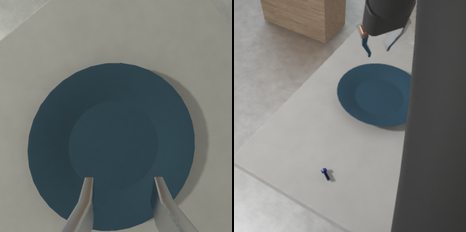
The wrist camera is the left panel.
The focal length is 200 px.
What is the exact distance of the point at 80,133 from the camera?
257 millimetres

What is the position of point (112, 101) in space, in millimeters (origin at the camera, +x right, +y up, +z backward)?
(-5, 20, -263)

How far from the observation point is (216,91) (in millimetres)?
299

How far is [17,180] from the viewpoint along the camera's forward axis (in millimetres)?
249

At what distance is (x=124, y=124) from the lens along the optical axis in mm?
269

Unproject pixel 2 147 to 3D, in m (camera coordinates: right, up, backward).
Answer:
(-0.139, -0.039, -0.242)

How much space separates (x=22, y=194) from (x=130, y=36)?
0.815 ft

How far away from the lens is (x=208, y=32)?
289mm

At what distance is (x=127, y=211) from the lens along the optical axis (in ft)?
0.88

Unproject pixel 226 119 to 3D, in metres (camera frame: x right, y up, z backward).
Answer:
(0.168, -0.006, -0.307)

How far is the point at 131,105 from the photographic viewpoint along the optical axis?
0.27 meters

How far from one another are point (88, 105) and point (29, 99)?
0.07m

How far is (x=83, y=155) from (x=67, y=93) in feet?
0.27

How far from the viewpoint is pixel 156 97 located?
0.27 metres

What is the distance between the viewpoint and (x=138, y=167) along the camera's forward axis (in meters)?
0.28
